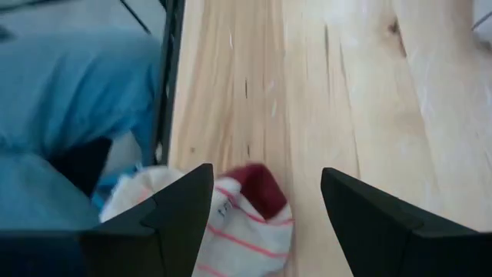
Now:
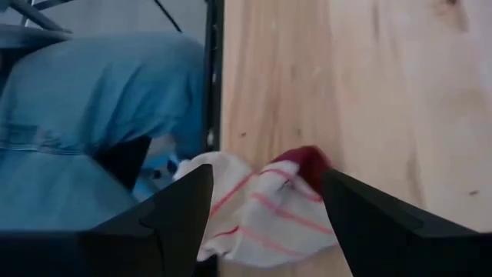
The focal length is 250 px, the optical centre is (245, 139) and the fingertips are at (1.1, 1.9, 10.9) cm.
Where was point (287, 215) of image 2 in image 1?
[229, 238]
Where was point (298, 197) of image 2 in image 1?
[243, 217]
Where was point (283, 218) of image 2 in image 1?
[225, 242]
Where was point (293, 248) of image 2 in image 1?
[236, 271]
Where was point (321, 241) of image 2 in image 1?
[264, 265]
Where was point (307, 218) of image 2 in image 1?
[250, 240]
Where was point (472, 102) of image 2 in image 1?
[410, 126]
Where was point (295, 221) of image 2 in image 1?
[238, 245]
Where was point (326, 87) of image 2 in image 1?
[278, 102]
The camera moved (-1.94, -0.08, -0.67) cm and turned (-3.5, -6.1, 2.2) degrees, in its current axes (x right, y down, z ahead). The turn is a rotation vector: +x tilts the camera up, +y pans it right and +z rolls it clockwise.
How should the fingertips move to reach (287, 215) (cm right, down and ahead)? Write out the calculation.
In image 1: (229, 238)
Lens distortion: small
Without the rotation = (229, 238) rotated by (3.5, 6.1, -2.2) degrees = (259, 221)
Parallax in x = 259 - 287 = -28 px
Pixels from centre = 259 - 245 = 14 px
Depth = (focal length * move right - pixels from centre * move ahead) / parallax = (250 * (-1.94) - 14 * (-0.67)) / (-28) = (-485 - (-9.38)) / (-28) = -475.62 / (-28) = 17.0 cm
Right of the camera = (x - centre x) * depth / focal length = (287 - 245) * 17.0 / 250 = 2.9 cm
Down from the camera = (y - centre y) * depth / focal length = (215 - 139) * 17.0 / 250 = 5.2 cm
From the fingertips = (right, down, depth) - fingertips = (2.9, 5.2, 17.0) - (1.1, 1.9, 10.9) = (1.8, 3.3, 6.1) cm
Between the fingers? no
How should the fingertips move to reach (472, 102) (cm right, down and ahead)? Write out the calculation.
In image 1: (410, 126)
Lens distortion: small
Without the rotation = (410, 126) rotated by (3.5, 6.1, -2.2) degrees = (451, 101)
Parallax in x = 451 - 472 = -21 px
Pixels from centre = 451 - 245 = 206 px
Depth = (focal length * move right - pixels from centre * move ahead) / parallax = (250 * (-1.94) - 206 * (-0.67)) / (-21) = (-485 - (-138.02)) / (-21) = -346.98 / (-21) = 16.5 cm
Right of the camera ≈ 15.2 cm
Down from the camera ≈ -2.5 cm
From the fingertips = (right, down, depth) - fingertips = (15.2, -2.5, 16.5) - (1.1, 1.9, 10.9) = (14.1, -4.4, 5.6) cm
Between the fingers? no
